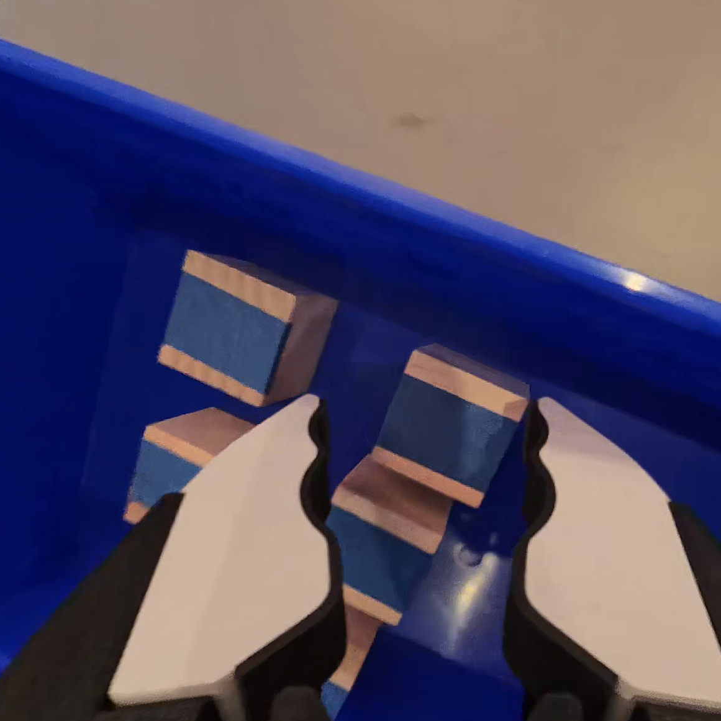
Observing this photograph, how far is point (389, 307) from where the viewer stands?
7.65 inches

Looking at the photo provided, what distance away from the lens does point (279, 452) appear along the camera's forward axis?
0.104 meters

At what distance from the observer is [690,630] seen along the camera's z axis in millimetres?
58

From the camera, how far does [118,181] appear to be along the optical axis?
0.676ft

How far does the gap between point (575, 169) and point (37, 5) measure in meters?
0.213

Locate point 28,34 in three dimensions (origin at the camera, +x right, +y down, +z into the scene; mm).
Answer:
(-124, -121, 235)

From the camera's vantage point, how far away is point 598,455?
0.096 meters

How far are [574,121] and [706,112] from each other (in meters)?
0.041

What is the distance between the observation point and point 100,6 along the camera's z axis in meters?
0.224

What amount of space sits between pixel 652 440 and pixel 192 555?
0.518 ft

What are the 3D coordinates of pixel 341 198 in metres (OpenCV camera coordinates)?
(-0.002, -0.029, 0.099)

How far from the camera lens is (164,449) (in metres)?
0.183

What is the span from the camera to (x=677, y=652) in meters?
0.056

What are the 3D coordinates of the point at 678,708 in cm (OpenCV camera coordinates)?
(3.8, 4.2, 5.0)

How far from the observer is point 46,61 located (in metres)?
0.109
